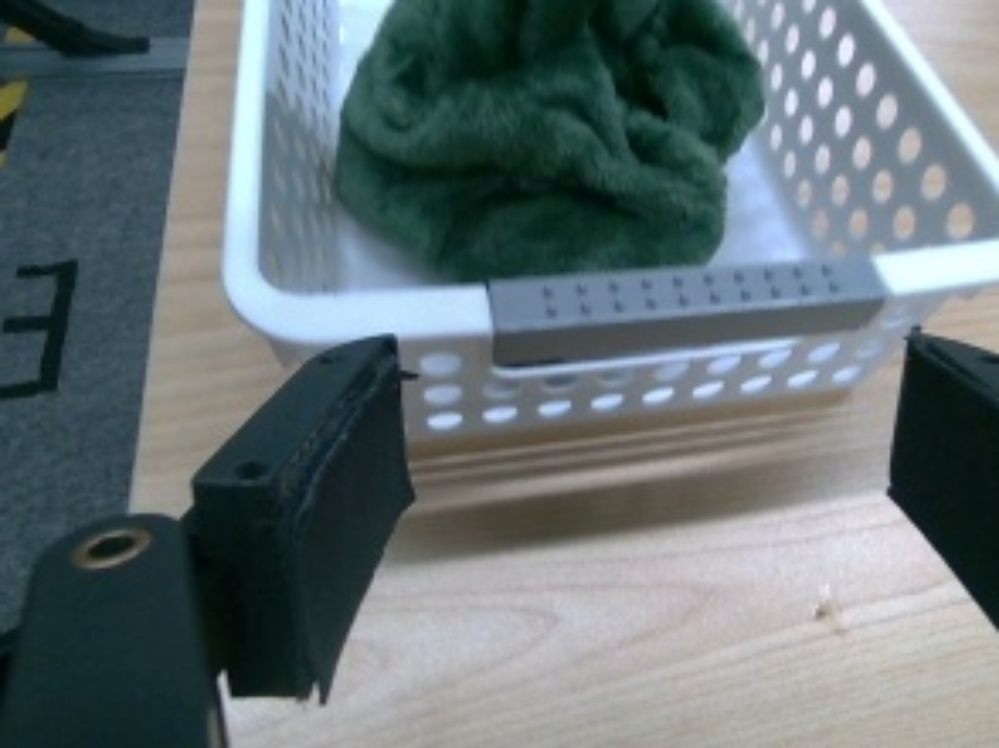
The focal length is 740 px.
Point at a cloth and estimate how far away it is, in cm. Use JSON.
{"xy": [552, 110], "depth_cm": 18.3}
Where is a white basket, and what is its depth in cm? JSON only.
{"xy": [881, 212], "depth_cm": 21.2}
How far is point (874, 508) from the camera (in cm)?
20.4
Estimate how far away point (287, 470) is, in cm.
6.9
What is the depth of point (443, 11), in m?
0.18
